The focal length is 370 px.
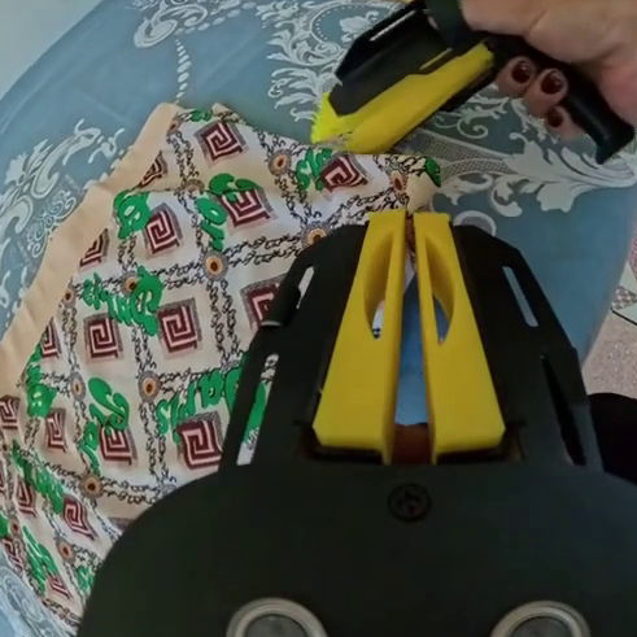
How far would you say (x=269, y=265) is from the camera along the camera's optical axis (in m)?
0.251

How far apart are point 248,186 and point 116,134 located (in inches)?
8.81

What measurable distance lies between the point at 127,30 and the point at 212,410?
578 millimetres

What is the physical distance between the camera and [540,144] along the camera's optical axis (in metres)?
0.223

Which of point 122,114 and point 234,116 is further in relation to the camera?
point 122,114

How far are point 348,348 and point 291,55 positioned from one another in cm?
36.2

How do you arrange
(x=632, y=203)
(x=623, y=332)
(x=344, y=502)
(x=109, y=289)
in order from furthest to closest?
(x=623, y=332) > (x=109, y=289) > (x=632, y=203) > (x=344, y=502)

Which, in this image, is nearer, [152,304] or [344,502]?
[344,502]

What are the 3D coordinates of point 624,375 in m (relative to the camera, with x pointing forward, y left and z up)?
(0.606, -0.637, -0.164)

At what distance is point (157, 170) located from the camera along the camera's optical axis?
31.3cm

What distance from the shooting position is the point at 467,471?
0.055 metres

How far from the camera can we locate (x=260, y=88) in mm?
313

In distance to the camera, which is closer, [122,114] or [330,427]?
[330,427]

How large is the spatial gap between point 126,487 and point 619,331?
88.0 cm

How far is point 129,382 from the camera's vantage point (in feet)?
0.907

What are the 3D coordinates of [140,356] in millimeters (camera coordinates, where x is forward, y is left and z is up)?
(278, 140, -34)

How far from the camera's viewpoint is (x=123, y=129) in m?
0.357

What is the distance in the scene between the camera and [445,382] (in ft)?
0.236

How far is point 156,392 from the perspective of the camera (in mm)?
265

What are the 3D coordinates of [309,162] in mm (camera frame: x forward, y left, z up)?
(260, 10, 116)

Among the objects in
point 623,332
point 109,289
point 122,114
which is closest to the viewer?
point 109,289

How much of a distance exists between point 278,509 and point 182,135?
336 mm

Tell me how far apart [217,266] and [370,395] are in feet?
0.712
